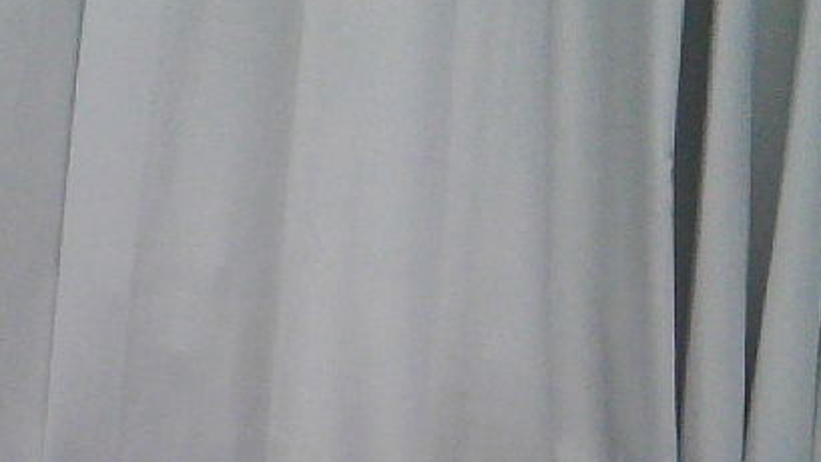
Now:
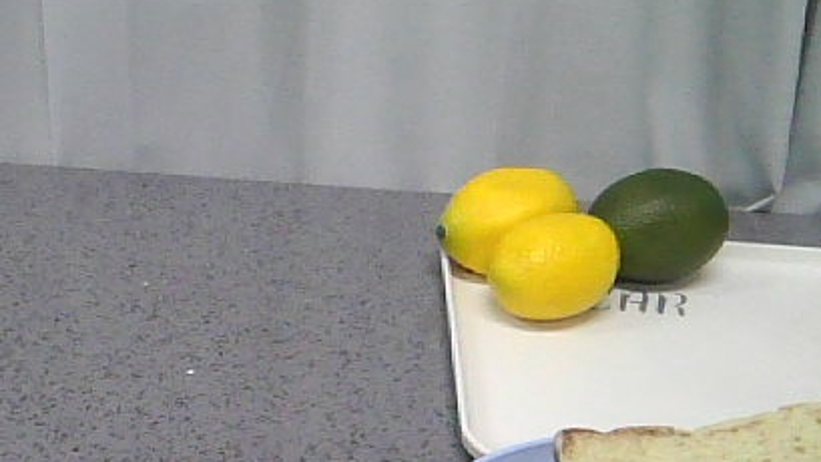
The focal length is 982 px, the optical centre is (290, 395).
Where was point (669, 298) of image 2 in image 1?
out of view
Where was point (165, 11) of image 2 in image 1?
[155, 358]
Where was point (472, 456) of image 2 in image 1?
out of view
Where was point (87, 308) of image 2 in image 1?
out of view
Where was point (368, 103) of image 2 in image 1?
[321, 440]
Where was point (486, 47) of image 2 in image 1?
[419, 399]
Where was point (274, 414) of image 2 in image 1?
out of view
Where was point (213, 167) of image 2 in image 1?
out of view
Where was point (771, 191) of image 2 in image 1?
out of view
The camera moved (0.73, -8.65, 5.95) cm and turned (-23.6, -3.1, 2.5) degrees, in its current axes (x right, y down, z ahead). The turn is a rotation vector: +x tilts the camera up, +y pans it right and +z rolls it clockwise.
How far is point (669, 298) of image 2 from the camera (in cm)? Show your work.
In image 1: out of view, so can't triangulate
Estimated depth ≈ 58.7 cm
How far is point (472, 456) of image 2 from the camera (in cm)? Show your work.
In image 1: out of view, so can't triangulate
Estimated depth ≈ 44.4 cm
